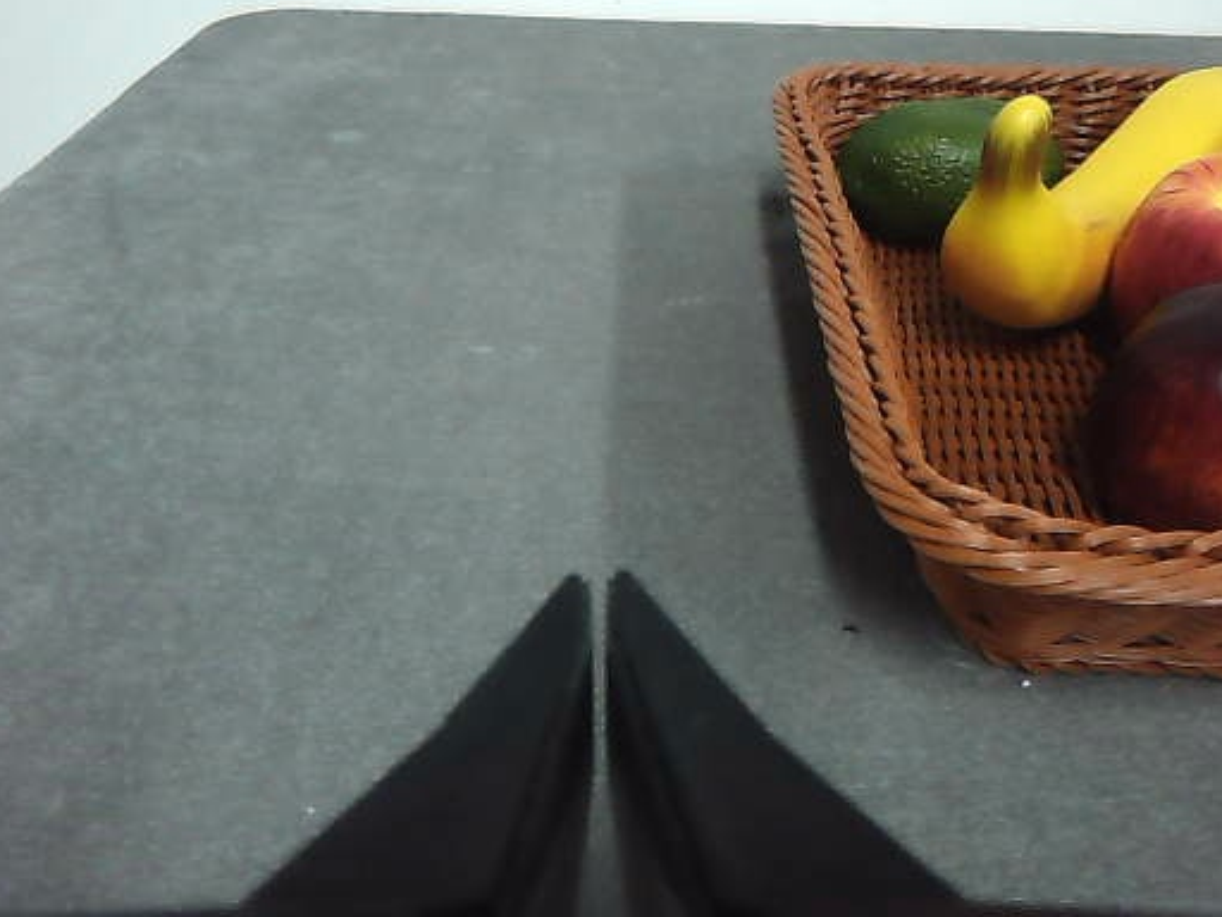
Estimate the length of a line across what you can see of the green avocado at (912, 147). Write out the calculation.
True span ≈ 5.5 cm
Endpoints: (878, 235), (932, 99)
Span in pixels = √((932 - 878)² + (235 - 99)²) = 146 px
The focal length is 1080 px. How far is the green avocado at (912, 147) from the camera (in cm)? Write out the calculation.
Distance from the camera = focal length · true span / span in pixels = 1080 · 5.5 / 146 = 40.7 cm
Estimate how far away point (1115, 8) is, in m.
0.701
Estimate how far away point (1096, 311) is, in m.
0.374
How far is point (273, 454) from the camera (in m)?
0.327
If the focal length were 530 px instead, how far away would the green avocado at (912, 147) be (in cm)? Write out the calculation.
Distance from the camera = focal length · true span / span in pixels = 530 · 5.5 / 146 = 20.0 cm
